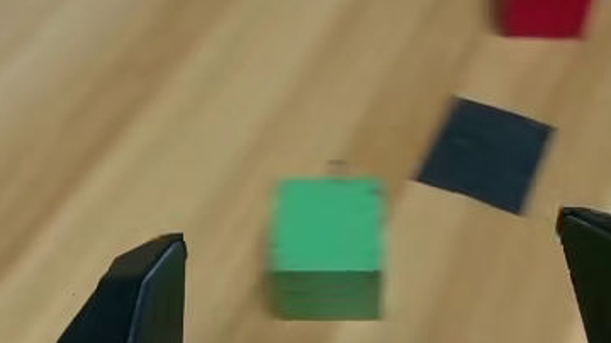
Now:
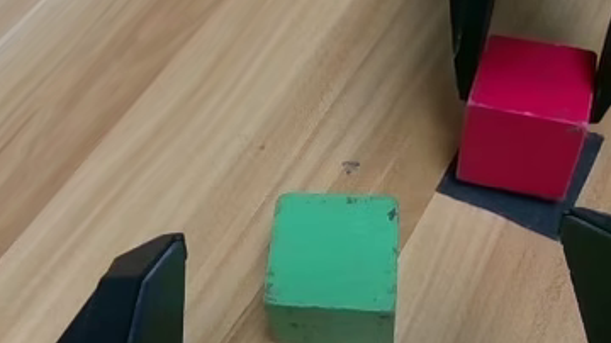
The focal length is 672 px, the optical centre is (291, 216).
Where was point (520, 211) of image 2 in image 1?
[488, 193]
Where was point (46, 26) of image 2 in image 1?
[50, 52]
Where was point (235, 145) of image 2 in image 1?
[230, 148]
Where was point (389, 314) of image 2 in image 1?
[380, 278]
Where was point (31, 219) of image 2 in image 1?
[45, 221]
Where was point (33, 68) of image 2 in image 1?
[39, 90]
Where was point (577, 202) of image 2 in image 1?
[537, 183]
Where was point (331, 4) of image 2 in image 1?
[310, 25]
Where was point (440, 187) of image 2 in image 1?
[416, 176]
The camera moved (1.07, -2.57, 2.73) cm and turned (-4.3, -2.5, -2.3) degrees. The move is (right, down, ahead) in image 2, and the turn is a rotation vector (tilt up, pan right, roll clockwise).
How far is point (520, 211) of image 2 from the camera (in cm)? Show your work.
In image 1: (488, 193)
Lens distortion: small
Corrected for the turn = (488, 193) rotated by (4.3, 2.5, 2.3) degrees = (523, 150)
Shift in y = 150 - 211 = -61 px
Pixels from centre = 150 - 216 = -66 px
Depth = (focal length × move down - pixels from centre × move ahead) / shift = (672 × (-2.57) - (-66) × 2.73) / (-61) = (-1727.04 - (-180.18)) / (-61) = -1546.86 / (-61) = 25.4 cm
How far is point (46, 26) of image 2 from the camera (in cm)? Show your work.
In image 1: (50, 52)
Lens distortion: small
Corrected for the turn = (50, 52) rotated by (4.3, 2.5, 2.3) degrees = (86, -9)
Shift in x = 86 - 46 = 40 px
Pixels from centre = 86 - 291 = -205 px
Depth = (focal length × move right - pixels from centre × move ahead) / shift = (672 × 1.07 - (-205) × 2.73) / 40 = (719.04 - (-559.65)) / 40 = 1278.69 / 40 = 32.0 cm
